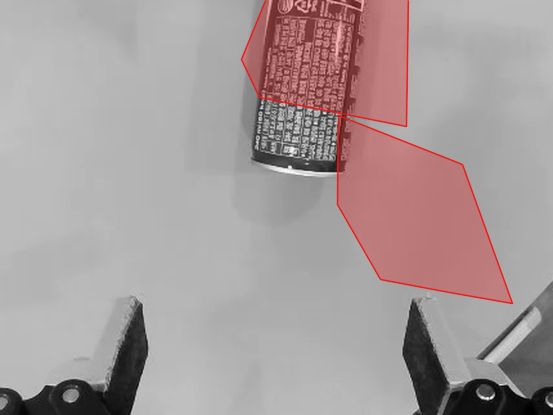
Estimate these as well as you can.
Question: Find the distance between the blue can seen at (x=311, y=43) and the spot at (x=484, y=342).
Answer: roughly 26.5 cm

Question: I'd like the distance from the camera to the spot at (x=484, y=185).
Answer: roughly 30.1 cm

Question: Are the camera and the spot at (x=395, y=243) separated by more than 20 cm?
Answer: yes

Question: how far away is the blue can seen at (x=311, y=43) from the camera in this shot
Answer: roughly 21.5 cm

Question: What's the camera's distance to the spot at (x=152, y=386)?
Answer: roughly 31.2 cm

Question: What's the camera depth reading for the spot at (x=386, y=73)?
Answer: roughly 27.6 cm

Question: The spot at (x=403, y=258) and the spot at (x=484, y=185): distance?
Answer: roughly 7.7 cm

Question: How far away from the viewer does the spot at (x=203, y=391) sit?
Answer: roughly 31.7 cm

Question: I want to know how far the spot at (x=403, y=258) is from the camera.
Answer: roughly 30.8 cm

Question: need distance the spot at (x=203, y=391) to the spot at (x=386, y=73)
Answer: roughly 25.1 cm

